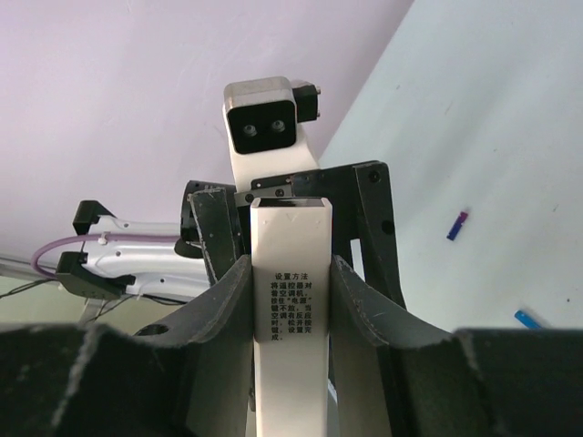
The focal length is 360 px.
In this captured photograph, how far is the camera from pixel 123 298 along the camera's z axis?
0.459 m

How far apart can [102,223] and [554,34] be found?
631 millimetres

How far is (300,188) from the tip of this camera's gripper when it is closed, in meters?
0.092

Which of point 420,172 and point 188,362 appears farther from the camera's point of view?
point 420,172

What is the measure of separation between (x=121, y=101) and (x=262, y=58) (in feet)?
0.920

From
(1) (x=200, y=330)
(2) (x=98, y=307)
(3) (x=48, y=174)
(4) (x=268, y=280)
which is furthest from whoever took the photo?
(2) (x=98, y=307)

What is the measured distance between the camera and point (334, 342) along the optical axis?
0.414 feet

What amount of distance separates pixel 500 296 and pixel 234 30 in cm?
62.3

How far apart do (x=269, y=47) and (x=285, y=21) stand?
58mm

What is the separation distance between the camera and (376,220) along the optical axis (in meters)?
0.214

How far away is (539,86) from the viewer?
0.469 meters

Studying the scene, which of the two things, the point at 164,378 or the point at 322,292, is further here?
the point at 322,292

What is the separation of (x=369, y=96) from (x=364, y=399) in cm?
74.4

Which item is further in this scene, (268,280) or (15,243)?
(15,243)

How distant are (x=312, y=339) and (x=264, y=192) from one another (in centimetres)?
12.6

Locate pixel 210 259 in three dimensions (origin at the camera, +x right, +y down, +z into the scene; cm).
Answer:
(-5.0, 2.3, 21.0)

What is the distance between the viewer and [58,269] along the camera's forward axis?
1.267ft

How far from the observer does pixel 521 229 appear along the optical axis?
43.3 centimetres

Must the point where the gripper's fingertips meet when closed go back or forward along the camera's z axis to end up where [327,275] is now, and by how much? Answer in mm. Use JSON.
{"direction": "back", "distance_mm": 21}

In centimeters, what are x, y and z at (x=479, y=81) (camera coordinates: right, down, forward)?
(28.4, -21.5, 54.4)

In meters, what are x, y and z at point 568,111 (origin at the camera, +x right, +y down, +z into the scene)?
(0.335, -0.134, 0.432)

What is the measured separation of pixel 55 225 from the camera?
71.3 centimetres

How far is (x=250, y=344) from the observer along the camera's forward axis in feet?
0.412

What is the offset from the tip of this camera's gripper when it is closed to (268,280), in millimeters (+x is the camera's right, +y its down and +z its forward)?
(-9, 5, -22)

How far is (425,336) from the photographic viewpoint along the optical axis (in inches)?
2.70

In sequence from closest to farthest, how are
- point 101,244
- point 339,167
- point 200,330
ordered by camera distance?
1. point 200,330
2. point 339,167
3. point 101,244

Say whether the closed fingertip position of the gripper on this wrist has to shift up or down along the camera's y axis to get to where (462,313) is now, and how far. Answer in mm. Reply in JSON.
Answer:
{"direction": "down", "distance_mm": 104}
